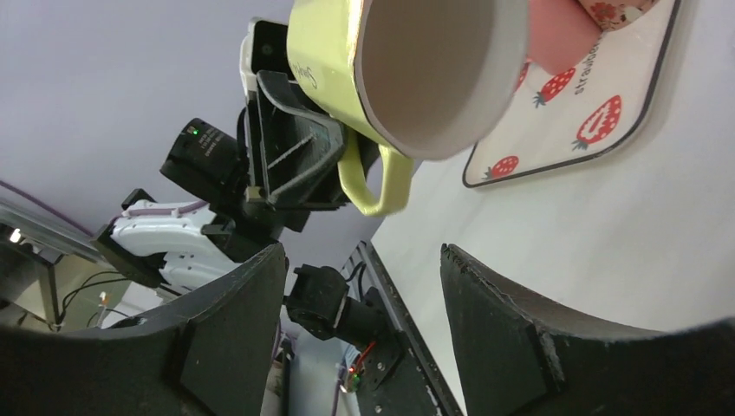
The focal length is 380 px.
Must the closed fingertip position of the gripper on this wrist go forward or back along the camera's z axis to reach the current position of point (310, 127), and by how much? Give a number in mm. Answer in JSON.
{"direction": "forward", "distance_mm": 74}

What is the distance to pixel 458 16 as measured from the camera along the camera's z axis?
154 millimetres

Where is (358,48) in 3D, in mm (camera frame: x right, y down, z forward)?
(-2, -52, 122)

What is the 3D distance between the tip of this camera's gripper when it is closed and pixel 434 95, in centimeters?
7.5

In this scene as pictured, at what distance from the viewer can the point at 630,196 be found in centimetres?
32.0

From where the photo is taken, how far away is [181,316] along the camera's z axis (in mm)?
76

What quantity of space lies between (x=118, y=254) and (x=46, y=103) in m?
0.42

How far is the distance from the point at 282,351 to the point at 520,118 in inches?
26.89

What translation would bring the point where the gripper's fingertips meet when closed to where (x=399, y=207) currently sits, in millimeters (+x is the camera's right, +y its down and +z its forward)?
(17, -18, 26)

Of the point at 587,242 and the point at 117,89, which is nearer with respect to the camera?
the point at 587,242

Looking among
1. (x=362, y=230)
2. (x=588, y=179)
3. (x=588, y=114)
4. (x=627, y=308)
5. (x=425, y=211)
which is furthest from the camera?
(x=362, y=230)

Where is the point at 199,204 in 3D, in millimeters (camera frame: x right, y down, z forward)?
(-192, -5, 431)

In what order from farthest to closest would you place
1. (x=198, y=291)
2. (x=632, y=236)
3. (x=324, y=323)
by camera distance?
1. (x=324, y=323)
2. (x=632, y=236)
3. (x=198, y=291)

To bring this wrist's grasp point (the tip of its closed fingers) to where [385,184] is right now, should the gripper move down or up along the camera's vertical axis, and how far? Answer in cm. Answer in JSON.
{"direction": "up", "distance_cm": 2.8}

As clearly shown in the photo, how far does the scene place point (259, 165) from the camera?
0.26 m

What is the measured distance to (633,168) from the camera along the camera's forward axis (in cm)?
33.2

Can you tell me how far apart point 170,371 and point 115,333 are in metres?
0.01

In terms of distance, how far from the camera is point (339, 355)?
2.116 ft

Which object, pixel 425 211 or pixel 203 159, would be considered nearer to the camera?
pixel 203 159

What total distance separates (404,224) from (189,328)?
64.3cm

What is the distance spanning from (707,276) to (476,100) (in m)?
0.21

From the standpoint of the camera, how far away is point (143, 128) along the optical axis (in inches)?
28.56

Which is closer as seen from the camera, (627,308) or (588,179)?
(627,308)

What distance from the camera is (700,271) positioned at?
246mm

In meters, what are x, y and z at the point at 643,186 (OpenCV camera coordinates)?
(0.236, -0.019, 0.315)

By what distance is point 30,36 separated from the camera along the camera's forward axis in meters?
0.65

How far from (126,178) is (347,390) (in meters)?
0.59
